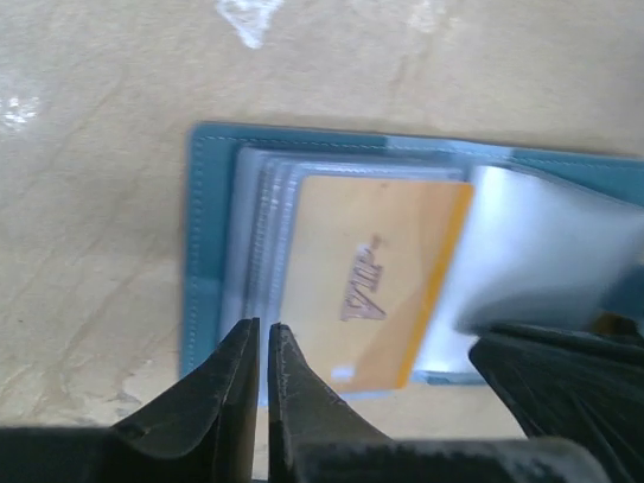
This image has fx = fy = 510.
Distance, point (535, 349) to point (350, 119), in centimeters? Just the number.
10.0
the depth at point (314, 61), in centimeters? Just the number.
14.0
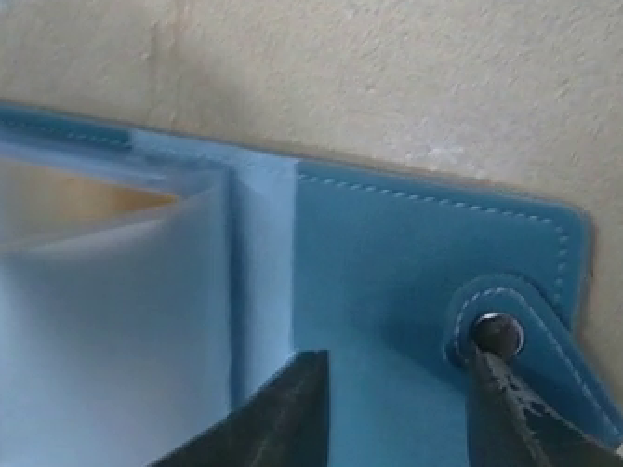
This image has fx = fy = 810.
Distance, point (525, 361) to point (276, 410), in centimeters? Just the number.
6.4
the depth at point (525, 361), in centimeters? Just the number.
15.3
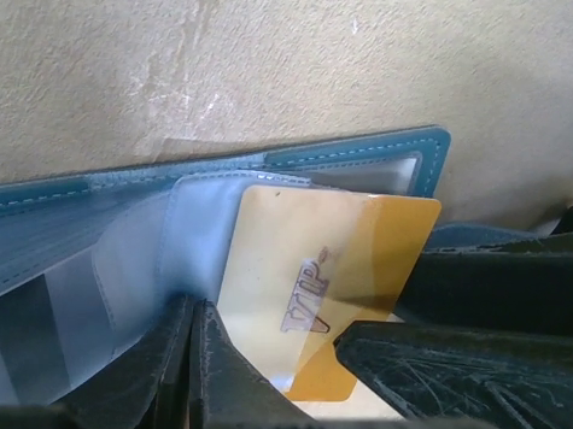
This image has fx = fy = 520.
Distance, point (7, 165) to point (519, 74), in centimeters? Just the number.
13.7
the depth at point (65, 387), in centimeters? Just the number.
13.9
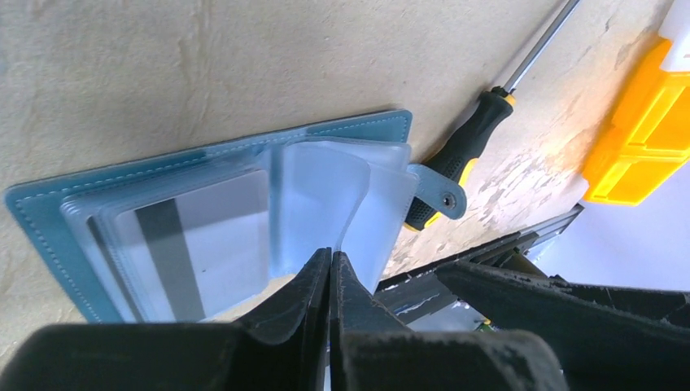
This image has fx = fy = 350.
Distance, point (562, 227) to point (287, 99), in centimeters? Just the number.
75.9
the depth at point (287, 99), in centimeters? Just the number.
13.9
